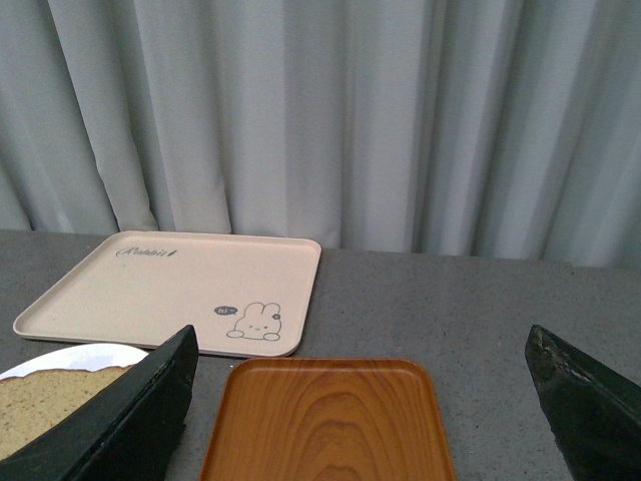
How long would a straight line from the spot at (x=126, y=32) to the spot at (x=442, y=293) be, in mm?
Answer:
584 mm
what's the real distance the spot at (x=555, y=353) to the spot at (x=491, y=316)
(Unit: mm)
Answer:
488 mm
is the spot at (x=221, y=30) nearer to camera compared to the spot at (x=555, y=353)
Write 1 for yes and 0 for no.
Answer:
0
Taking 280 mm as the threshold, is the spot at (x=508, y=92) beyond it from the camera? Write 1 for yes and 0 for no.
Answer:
1
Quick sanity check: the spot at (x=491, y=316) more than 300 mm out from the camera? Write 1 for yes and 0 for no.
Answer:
1
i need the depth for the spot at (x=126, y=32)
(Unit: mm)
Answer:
558 mm
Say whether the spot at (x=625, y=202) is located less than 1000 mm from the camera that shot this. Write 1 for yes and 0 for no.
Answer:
1
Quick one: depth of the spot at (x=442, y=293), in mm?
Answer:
582 mm
